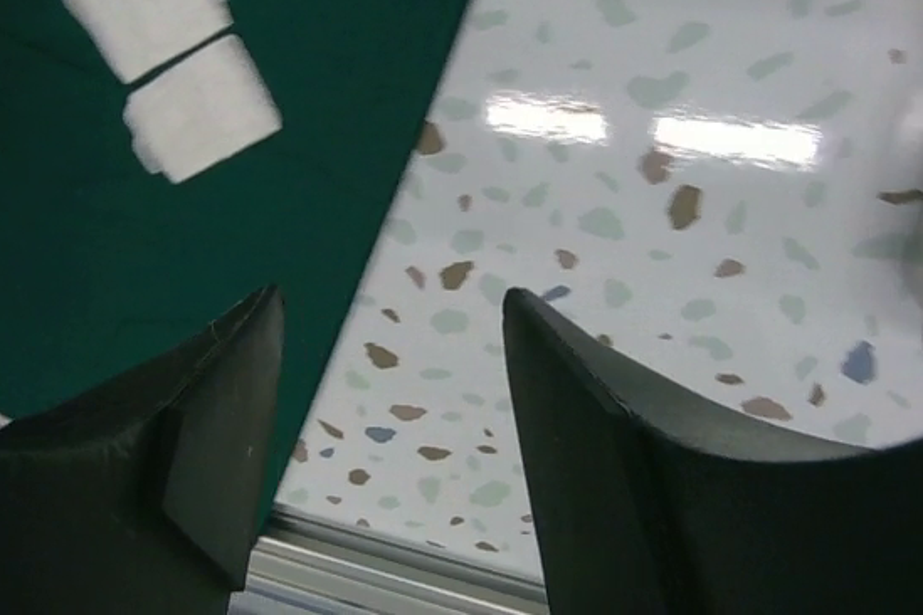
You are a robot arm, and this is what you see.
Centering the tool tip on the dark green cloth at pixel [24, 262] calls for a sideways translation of 225 millimeters to the left.
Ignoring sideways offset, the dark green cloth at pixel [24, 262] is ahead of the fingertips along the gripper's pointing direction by 153 millimeters.
